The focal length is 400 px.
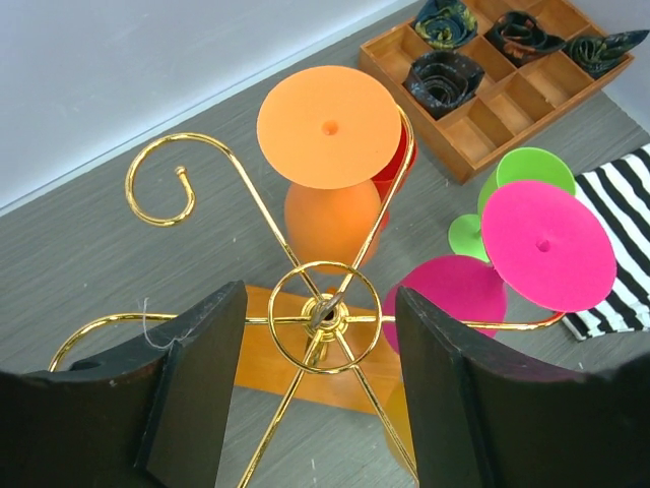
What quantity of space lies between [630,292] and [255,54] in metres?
0.640

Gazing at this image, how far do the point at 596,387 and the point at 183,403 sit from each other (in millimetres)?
75

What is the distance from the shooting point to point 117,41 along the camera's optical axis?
47.5 centimetres

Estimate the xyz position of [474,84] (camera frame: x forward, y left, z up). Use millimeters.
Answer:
(560, -212, 228)

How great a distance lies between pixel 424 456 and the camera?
0.106 m

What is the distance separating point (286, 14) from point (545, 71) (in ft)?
1.384

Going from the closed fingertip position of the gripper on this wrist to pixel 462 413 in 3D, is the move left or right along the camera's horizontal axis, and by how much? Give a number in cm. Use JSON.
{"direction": "right", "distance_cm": 2.9}

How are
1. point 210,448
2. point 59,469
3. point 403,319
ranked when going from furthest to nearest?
point 403,319
point 210,448
point 59,469

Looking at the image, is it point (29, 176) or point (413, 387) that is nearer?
point (413, 387)

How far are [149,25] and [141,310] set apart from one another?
35.5 cm

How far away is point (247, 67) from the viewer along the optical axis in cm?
63.0

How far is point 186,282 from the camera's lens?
525mm

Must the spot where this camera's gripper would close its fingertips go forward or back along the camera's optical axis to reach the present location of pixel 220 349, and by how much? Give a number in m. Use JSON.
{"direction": "back", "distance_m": 0.035}

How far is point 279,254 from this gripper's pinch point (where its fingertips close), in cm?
39.6

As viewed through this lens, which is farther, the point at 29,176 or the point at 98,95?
the point at 29,176

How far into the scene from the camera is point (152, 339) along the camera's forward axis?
9.1 cm

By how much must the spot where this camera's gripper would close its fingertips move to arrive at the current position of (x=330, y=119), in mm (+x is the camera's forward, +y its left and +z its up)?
(63, -5, 84)

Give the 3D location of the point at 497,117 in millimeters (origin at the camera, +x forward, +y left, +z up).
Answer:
(571, -249, 185)

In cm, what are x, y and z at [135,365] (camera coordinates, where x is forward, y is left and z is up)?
(7.1, 3.4, -2.2)

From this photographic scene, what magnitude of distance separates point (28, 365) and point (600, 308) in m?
0.733

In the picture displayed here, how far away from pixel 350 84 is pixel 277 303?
13.11 inches

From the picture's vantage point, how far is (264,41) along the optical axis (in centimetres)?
60.9

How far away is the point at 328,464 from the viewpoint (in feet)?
1.512

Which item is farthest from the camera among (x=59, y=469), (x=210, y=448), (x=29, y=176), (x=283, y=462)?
(x=29, y=176)

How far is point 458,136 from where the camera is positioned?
23.91 inches

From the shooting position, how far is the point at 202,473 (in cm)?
9.9

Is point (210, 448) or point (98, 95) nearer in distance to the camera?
point (210, 448)
